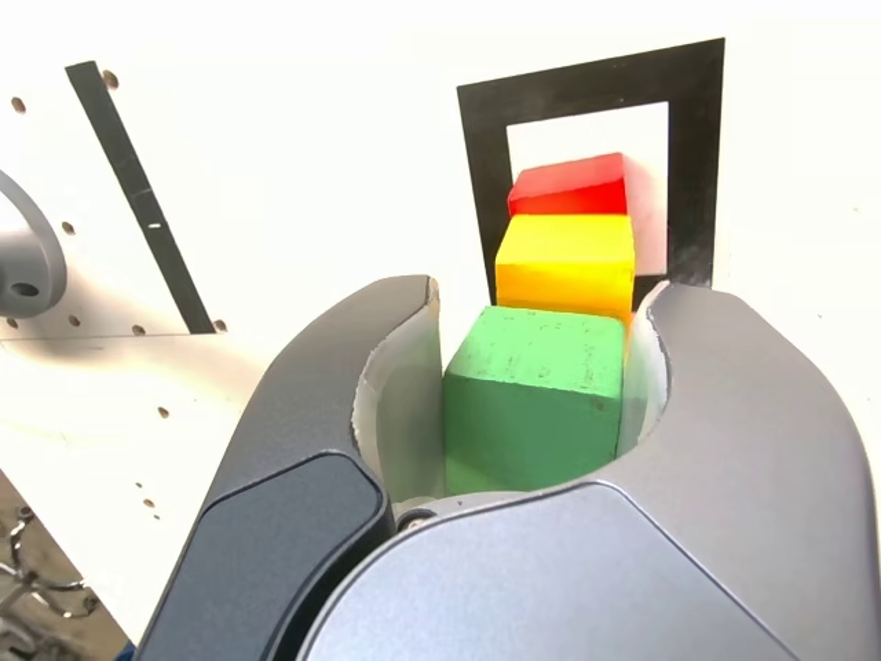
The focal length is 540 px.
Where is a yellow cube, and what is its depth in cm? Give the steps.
Pixel: (558, 262)
Endpoints: (496, 269), (633, 269)
Span in pixels = 633 - 496 = 137 px
True span ≈ 4.0 cm
Distance from the camera = focal length * true span / span in pixels = 540 * 4.0 / 137 = 15.8 cm
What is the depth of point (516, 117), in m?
0.22
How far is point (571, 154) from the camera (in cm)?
21.9
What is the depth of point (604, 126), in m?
0.21
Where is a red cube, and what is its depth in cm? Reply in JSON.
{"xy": [588, 185], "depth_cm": 18.6}
